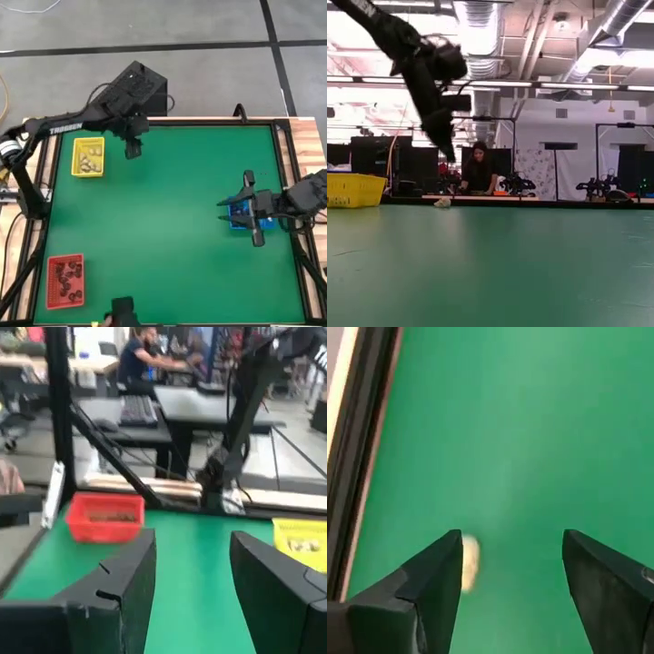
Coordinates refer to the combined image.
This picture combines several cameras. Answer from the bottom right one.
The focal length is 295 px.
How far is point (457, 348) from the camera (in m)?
0.218
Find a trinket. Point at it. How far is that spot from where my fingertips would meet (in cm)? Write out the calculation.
Where the fingertips would meet: at (512, 545), depth ≈ 11.0 cm
Trinket: at (469, 559), depth ≈ 19.0 cm
Ahead = object depth - fingertip depth = 19.0 - 11.0 = 8.0 cm
Right of the fingertips ≈ -2.0 cm
Down from the fingertips ≈ 2.4 cm
Total distance = sqrt(ahead^2 + right^2 + down^2) = sqrt(8.0^2 + (-2.0)^2 + 2.4^2) = 8.6 cm
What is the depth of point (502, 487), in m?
0.200
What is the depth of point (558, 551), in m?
0.188
